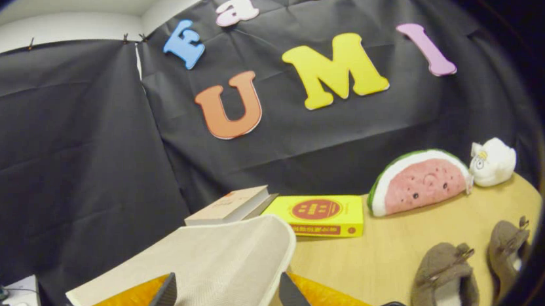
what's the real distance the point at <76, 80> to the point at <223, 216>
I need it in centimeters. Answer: Approximately 108.4 cm
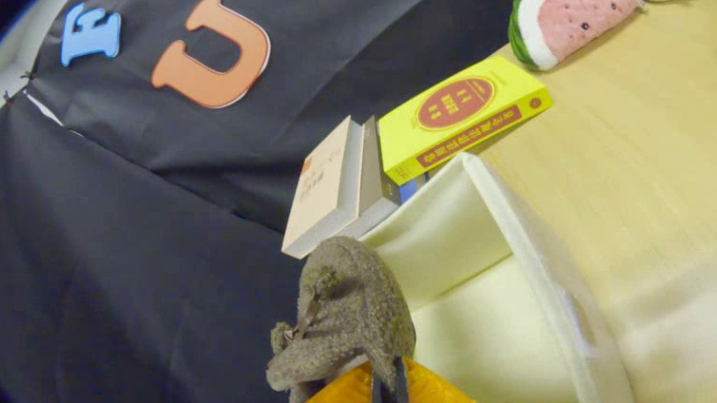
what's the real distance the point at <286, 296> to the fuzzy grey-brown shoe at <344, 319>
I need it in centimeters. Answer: Approximately 85.0 cm
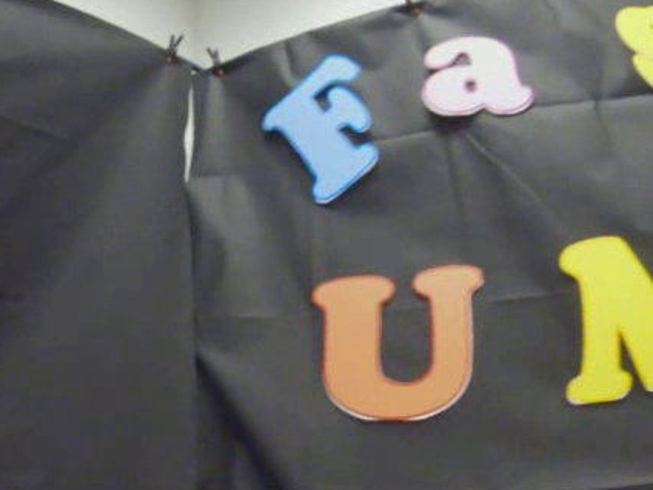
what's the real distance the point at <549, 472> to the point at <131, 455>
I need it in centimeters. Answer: Approximately 79.7 cm
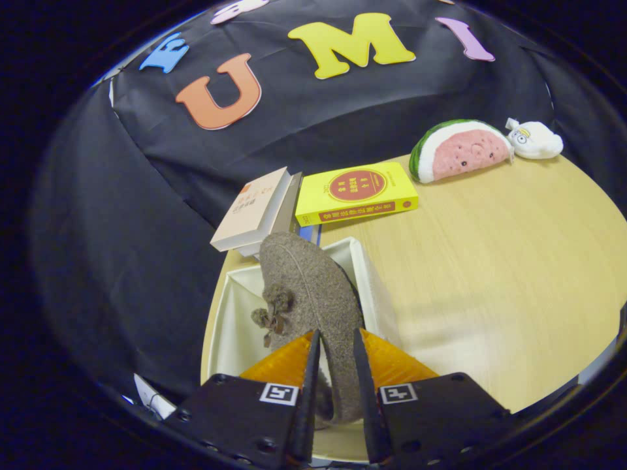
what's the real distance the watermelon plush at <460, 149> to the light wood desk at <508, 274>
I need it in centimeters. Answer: Approximately 33.6 cm
